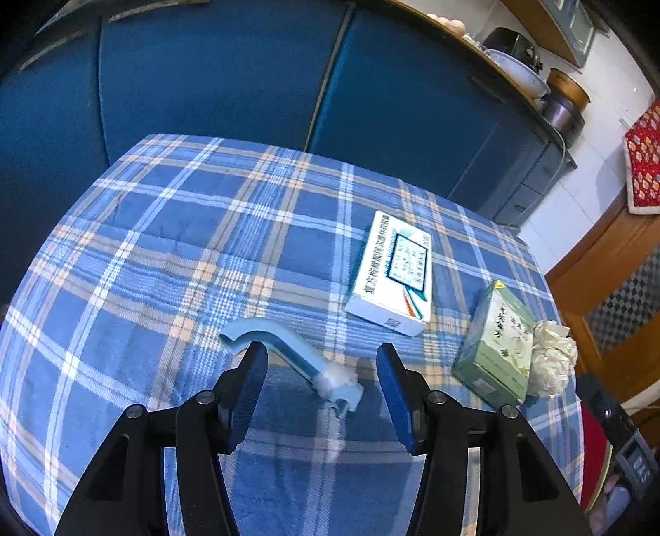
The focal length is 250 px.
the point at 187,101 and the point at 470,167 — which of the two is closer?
the point at 187,101

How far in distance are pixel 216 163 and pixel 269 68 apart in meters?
0.220

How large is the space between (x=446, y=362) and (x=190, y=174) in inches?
9.96

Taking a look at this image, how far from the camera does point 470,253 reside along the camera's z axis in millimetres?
229

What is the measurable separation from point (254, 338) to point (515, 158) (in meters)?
0.906

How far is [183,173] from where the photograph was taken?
19.0 centimetres

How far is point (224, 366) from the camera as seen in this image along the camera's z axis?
115 millimetres

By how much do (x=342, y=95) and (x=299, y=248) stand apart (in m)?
0.345

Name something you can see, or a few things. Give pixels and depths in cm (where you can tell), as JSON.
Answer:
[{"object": "crumpled white paper wad", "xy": [551, 363]}, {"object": "green box", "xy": [495, 346], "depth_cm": 13.4}, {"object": "blue plaid table", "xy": [173, 256], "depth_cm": 14.2}]

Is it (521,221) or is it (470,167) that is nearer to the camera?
(470,167)

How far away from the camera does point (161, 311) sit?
120 mm

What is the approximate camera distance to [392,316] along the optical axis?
14.0 centimetres

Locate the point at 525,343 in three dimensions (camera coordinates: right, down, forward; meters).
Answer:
(0.151, 0.047, 0.143)

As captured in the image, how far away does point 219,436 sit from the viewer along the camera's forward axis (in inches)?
2.43

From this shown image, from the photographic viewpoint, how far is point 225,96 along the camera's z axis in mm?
293

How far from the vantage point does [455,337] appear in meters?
0.162

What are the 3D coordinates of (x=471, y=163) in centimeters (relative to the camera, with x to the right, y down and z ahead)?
(40.8, -32.6, 56.7)

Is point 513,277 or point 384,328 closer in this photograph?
point 384,328
